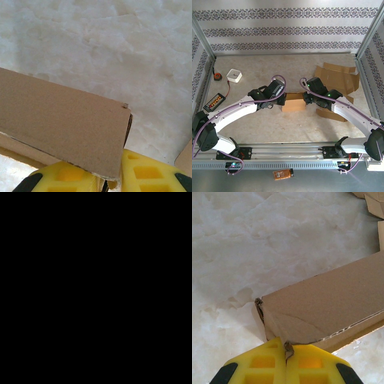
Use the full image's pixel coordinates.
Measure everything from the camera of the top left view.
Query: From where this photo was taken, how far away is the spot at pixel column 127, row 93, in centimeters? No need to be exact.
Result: I'd say 25 centimeters.
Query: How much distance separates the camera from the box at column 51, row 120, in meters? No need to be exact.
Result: That's 0.09 meters.
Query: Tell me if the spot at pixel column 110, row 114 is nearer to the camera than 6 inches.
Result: Yes
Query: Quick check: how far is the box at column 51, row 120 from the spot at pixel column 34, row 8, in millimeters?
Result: Roughly 302 millimeters in a straight line.
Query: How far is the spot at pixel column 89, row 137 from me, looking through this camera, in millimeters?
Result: 78 millimeters from the camera.
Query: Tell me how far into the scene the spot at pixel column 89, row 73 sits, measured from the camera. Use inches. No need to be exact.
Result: 11 inches or so.
